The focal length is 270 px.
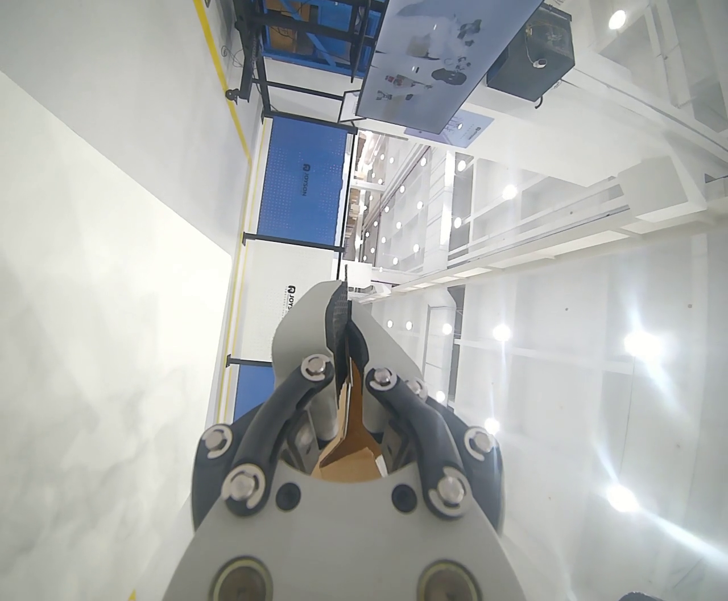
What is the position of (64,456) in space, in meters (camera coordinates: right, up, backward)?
(-0.267, -0.142, -0.232)

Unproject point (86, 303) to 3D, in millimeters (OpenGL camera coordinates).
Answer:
(-252, 3, -250)

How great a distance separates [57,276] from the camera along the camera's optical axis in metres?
0.211

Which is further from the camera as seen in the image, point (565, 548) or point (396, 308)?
point (396, 308)

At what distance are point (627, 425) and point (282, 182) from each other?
519.3cm

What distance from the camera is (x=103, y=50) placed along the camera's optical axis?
84.3cm

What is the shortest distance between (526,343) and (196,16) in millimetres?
5381

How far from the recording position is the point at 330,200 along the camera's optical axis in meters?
3.260

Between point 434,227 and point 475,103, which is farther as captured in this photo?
point 434,227

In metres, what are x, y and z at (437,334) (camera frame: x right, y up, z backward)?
(2.016, -0.648, -6.151)

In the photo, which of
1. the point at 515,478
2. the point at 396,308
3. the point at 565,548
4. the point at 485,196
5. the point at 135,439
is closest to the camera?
the point at 135,439

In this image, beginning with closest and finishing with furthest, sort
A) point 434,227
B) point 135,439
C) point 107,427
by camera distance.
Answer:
point 107,427
point 135,439
point 434,227

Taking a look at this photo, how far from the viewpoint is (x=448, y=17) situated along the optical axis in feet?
4.777

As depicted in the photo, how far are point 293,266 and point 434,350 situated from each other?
165.55 inches

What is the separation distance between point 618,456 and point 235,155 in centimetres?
555.4

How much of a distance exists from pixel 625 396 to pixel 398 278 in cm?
438.0

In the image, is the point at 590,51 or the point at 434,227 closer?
the point at 590,51

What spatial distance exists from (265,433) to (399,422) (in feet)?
0.123

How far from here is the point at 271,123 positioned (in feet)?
10.554

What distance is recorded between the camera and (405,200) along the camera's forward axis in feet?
21.168

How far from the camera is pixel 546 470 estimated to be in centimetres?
382.0

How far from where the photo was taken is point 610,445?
3.233 metres

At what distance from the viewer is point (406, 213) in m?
6.425
